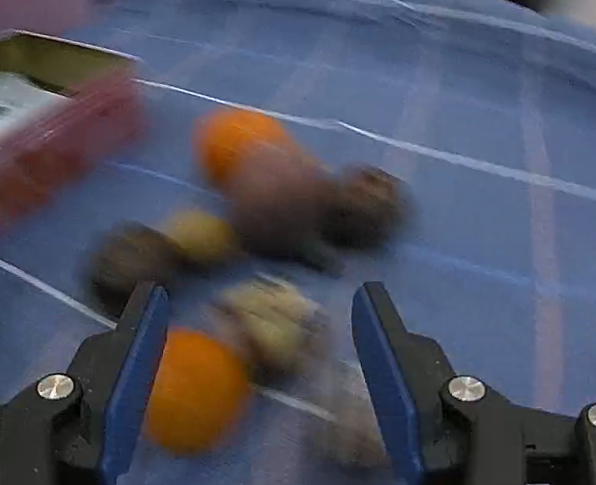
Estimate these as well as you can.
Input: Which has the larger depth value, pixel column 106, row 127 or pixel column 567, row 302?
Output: pixel column 106, row 127
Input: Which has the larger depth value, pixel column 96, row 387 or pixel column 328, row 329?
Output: pixel column 328, row 329
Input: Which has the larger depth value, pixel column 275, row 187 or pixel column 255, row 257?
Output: pixel column 255, row 257
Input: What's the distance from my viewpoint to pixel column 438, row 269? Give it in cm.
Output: 21.7
